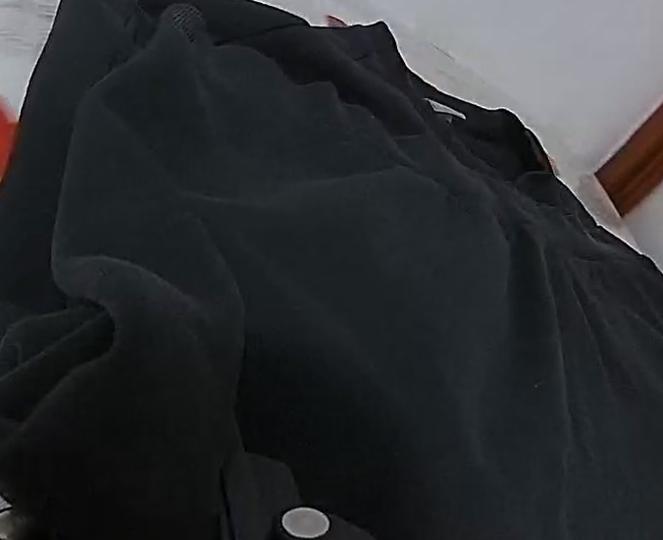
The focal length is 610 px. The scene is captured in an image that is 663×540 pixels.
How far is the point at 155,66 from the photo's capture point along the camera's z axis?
191mm

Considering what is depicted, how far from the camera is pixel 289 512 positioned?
85 millimetres

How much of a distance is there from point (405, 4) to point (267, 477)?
547 millimetres

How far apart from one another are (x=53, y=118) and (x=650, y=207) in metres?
0.824

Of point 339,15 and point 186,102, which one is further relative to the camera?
point 339,15

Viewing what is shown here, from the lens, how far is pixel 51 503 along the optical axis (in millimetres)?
78

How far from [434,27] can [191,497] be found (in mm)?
580

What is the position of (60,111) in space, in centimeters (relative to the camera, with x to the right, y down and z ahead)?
(-8.1, -4.9, 16.7)

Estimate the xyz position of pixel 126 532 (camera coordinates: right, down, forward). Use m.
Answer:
(-0.029, 0.040, 0.081)

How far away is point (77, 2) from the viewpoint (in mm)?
197

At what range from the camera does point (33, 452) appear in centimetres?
8.1

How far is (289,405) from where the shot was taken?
0.511 feet

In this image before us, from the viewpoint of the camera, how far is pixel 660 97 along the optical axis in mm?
736

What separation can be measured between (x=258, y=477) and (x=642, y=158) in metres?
0.828

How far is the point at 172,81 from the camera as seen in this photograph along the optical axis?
19.4 cm

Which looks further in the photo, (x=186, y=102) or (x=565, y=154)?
(x=565, y=154)

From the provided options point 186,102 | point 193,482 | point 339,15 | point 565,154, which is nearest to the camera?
point 193,482

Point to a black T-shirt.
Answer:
(361, 260)
